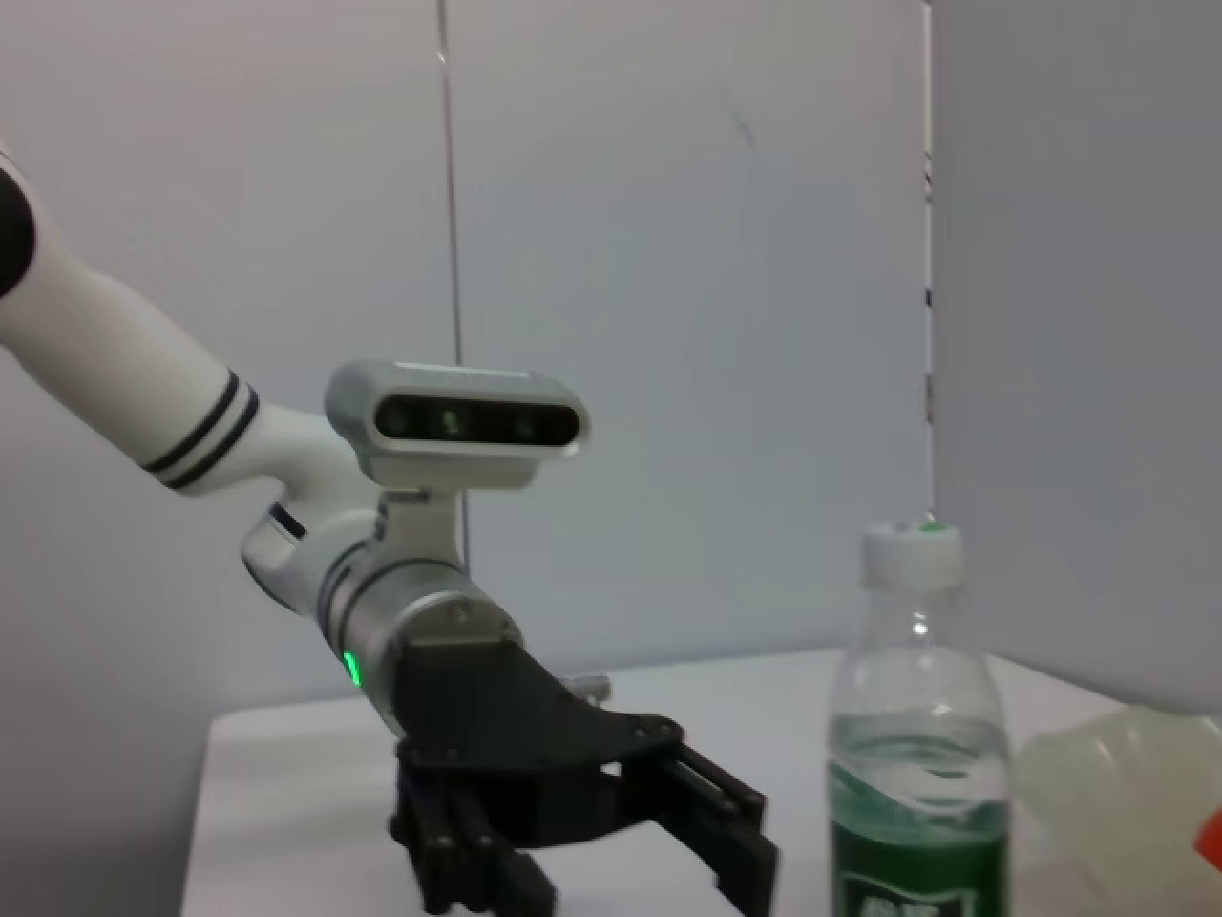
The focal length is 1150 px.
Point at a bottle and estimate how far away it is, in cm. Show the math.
Pixel: (919, 749)
Edge pixels: (831, 720), (1001, 720)
Span in the image = 1001 - 831 = 170 px
Actual span: about 5.4 cm
Distance from the camera = focal length * actual span / span in the image = 1150 * 5.4 / 170 = 36.5 cm
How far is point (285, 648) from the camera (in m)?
0.838
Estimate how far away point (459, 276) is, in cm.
85.6
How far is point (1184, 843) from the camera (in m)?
0.523
